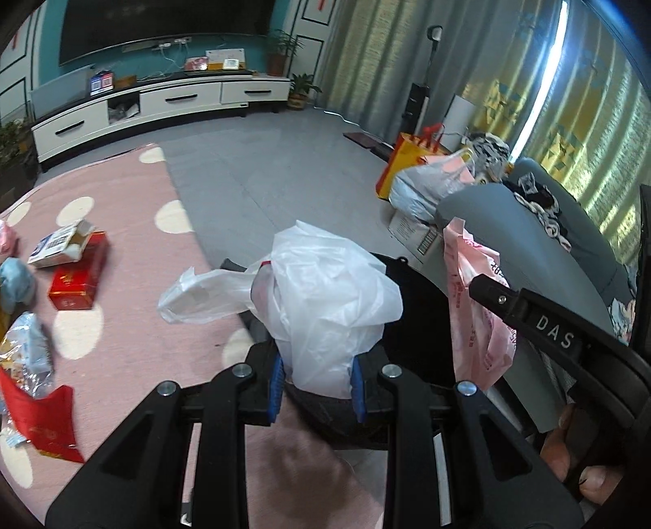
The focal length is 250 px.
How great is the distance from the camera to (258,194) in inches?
40.50

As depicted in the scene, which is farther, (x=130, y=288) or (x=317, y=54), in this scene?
(x=317, y=54)

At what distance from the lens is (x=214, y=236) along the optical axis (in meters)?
0.821

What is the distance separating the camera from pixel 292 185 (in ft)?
3.708

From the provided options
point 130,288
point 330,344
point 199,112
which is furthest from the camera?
point 199,112

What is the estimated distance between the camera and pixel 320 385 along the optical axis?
0.293ft

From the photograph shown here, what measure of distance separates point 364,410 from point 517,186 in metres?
1.190

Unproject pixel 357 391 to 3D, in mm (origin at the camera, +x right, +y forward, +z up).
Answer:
(14, 76, -43)

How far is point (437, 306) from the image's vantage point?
0.925ft

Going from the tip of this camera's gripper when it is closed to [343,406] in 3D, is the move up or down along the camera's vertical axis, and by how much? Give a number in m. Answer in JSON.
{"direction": "down", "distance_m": 0.075}

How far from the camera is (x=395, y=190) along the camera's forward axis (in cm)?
91.8

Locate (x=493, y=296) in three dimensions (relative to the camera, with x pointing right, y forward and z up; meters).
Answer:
(0.104, 0.119, -0.020)

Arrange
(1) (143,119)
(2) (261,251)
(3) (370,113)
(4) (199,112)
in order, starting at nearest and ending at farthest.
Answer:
(2) (261,251) → (1) (143,119) → (4) (199,112) → (3) (370,113)

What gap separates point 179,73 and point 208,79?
24.9 centimetres

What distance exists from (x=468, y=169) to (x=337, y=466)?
110.4cm

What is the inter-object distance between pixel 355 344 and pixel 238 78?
78.52 inches

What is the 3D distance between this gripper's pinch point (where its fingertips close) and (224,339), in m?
0.103

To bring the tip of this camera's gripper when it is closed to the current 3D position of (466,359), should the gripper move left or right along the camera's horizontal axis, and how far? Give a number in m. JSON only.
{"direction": "right", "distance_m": 0.108}

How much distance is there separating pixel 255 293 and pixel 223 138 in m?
1.583

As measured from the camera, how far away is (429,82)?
4.409 ft

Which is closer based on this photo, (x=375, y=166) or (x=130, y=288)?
(x=130, y=288)

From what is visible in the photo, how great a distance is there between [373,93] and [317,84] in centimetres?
63.0

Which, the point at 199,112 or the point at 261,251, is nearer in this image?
the point at 261,251

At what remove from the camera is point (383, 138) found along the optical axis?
1.954 metres

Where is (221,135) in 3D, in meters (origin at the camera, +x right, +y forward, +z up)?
(-0.603, 1.382, 0.814)

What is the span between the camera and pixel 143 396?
0.140 meters

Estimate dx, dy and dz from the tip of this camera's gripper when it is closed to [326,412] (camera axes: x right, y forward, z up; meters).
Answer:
(0.009, 0.035, -0.079)
